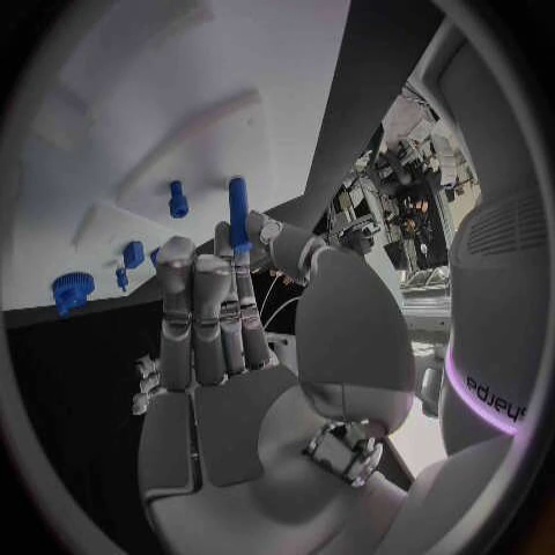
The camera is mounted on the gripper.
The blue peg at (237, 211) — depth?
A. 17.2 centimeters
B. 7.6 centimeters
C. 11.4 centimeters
C. 11.4 centimeters
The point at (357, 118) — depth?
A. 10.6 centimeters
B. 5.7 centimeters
A. 10.6 centimeters
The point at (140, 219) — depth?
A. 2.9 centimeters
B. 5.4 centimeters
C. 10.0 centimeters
C. 10.0 centimeters
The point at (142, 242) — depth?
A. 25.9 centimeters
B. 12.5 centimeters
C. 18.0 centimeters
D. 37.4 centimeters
B. 12.5 centimeters
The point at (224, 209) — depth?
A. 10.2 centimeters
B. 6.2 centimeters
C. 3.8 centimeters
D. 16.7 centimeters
D. 16.7 centimeters
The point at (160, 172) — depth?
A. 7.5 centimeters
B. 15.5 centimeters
A. 7.5 centimeters
